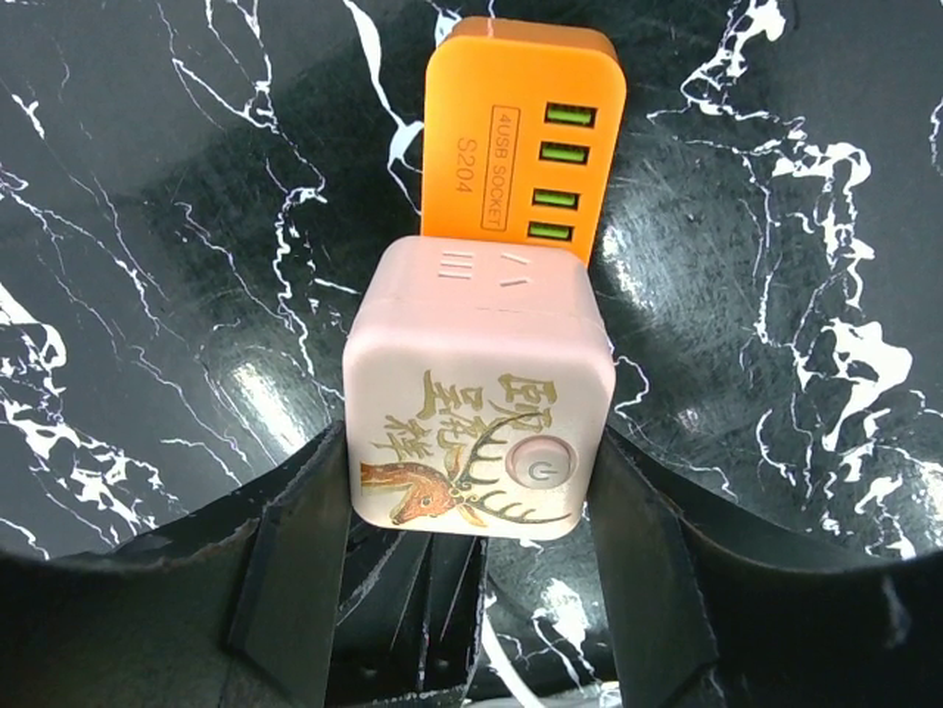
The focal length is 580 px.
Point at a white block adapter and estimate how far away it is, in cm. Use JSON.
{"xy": [479, 369], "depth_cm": 12.0}
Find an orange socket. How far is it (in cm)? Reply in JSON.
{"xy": [525, 96], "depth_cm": 15.1}
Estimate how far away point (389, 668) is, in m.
0.173
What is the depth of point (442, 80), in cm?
15.0
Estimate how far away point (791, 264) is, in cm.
20.9
